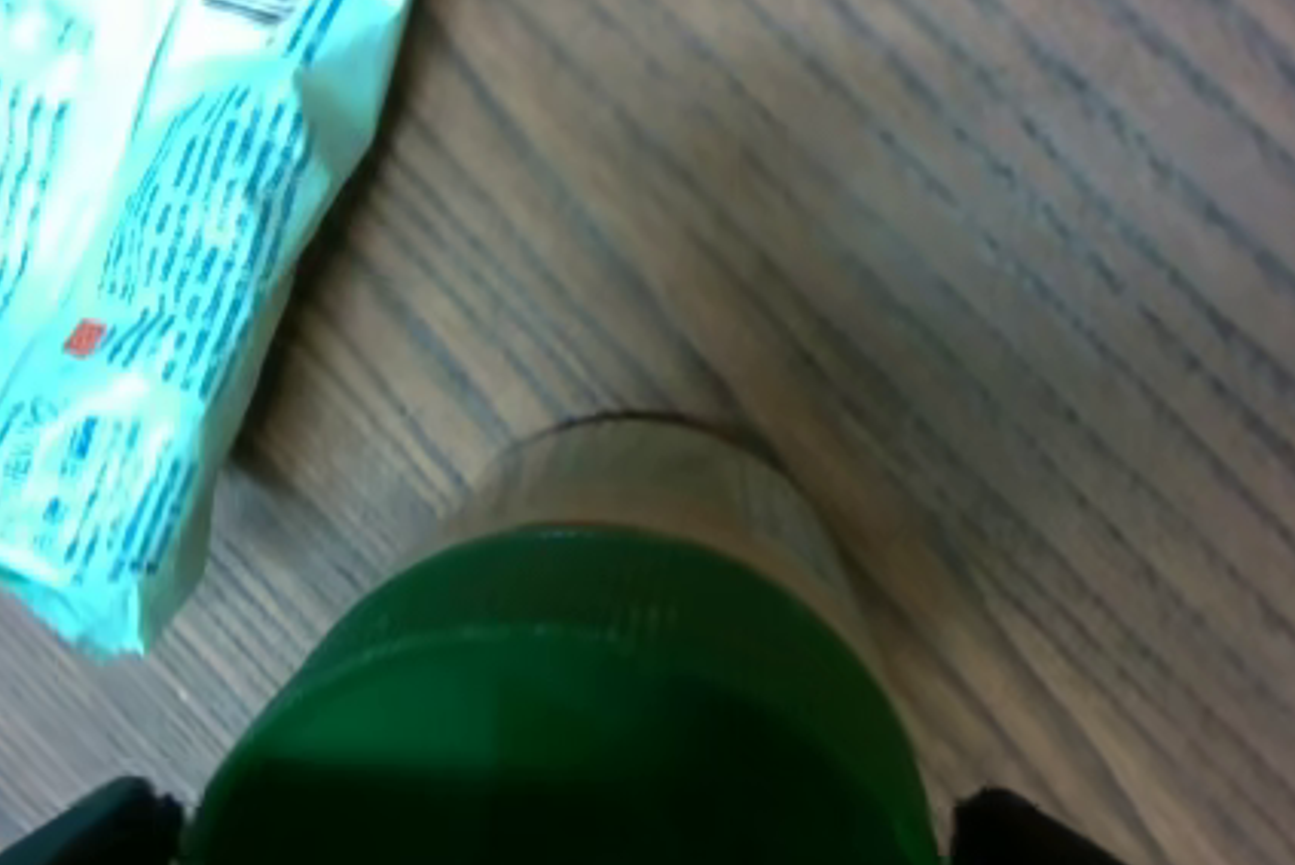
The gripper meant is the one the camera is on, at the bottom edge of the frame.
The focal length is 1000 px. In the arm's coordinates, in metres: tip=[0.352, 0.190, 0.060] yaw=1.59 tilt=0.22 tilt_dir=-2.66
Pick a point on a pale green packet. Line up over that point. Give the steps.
Pale green packet: at (111, 93)
Where the gripper would land: (585, 836)
Error right in the image ≈ -0.070 m
Error up in the image ≈ 0.075 m
Image right, in the arm's axes = (cos(yaw), sin(yaw)) = (cos(1.59), sin(1.59)) = (-0.019, 1.000)
Image up, in the arm's axes = (-sin(yaw), cos(yaw)) = (-1.000, -0.019)
Move = error right × image right + error up × image up = -0.070 × (-0.019, 1.000) + 0.075 × (-1.000, -0.019) = (-0.074, -0.071) m
New position = tip + move = (0.352, 0.190) + (-0.074, -0.071) = (0.278, 0.119) m
Distance to move = √((-0.074)² + (-0.071)²) = 0.103 m
Lined up already (within 0.02 m)? 0.103 ≥ 0.02, so no
